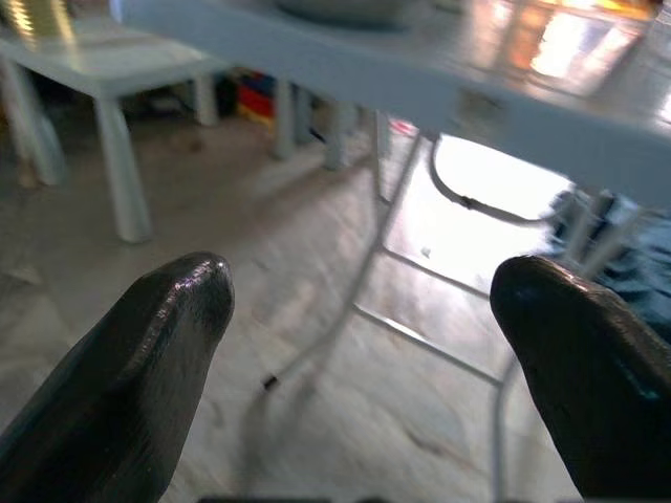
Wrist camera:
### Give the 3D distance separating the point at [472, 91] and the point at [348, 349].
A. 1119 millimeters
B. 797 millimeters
B. 797 millimeters

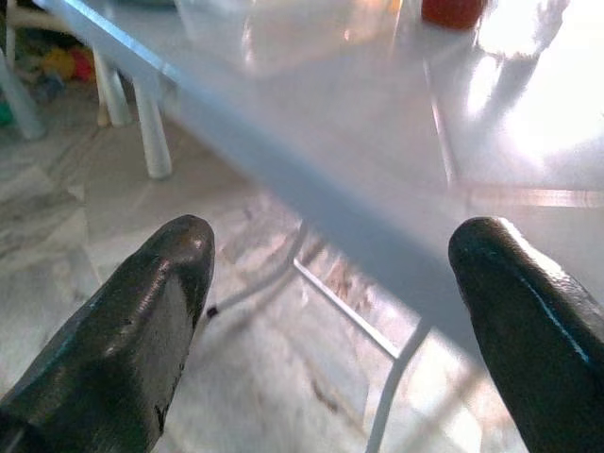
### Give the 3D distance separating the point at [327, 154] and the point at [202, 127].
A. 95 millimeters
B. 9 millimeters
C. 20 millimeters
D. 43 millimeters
A. 95 millimeters

